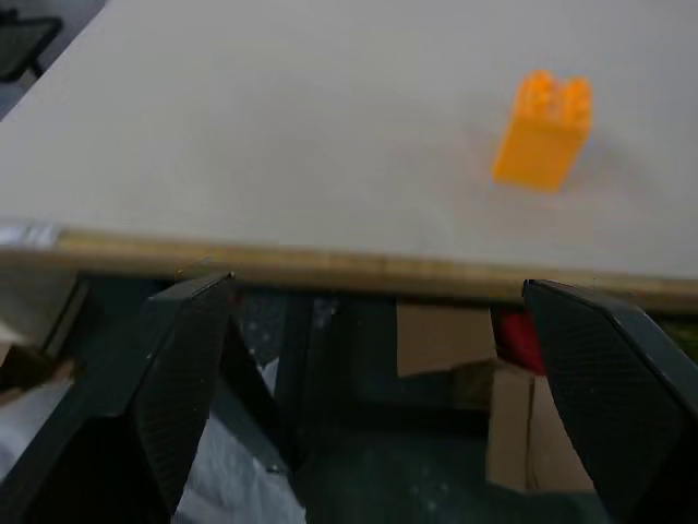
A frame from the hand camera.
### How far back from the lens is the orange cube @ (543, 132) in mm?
I'd estimate 183 millimetres.

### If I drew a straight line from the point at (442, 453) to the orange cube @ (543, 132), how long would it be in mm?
roughly 824 millimetres

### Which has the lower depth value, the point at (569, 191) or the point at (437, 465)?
Should be the point at (569, 191).

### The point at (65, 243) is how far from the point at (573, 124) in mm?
Best guess: 231 millimetres.

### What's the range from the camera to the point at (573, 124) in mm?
Looks like 178 millimetres.

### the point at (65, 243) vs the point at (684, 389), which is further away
The point at (65, 243) is the more distant one.

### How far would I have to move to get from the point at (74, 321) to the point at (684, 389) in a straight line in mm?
It comes to 1003 millimetres.

